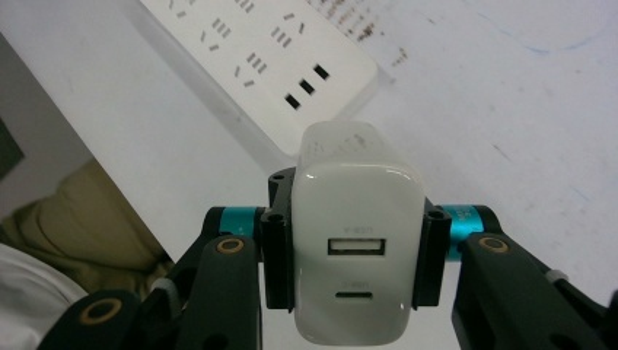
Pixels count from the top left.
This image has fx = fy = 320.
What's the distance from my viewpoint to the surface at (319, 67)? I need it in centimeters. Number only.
21.2
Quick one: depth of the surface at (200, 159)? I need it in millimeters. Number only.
261
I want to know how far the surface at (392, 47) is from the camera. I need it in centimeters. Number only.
23.4
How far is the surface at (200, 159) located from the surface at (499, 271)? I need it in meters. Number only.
0.238
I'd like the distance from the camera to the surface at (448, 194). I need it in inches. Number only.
8.6
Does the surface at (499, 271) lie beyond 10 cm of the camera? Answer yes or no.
No.
